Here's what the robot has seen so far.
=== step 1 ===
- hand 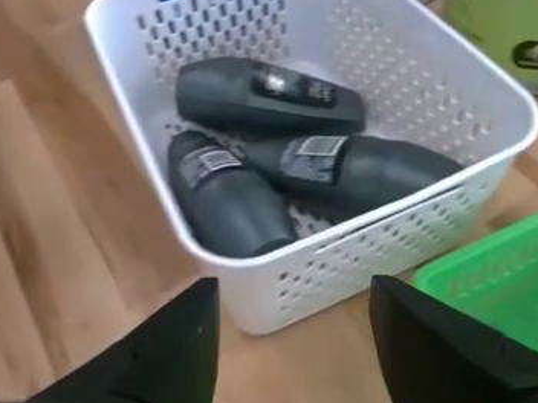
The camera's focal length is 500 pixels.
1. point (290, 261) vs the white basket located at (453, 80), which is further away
the white basket located at (453, 80)
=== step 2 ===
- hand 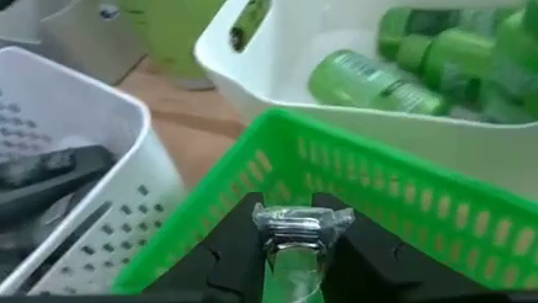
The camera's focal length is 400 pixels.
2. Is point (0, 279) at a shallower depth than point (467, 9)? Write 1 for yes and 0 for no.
1
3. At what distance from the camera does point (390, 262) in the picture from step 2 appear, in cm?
approx. 6.8 cm
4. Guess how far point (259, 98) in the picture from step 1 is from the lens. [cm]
approx. 27.5 cm
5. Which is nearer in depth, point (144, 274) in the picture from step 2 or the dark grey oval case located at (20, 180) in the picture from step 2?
point (144, 274) in the picture from step 2
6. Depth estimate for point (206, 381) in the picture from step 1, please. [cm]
approx. 8.8 cm
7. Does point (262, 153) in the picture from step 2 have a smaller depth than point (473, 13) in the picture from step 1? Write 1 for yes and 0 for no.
1
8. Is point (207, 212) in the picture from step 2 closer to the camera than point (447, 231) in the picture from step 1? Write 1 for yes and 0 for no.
1
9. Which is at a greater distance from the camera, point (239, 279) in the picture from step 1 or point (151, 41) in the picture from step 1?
point (151, 41) in the picture from step 1
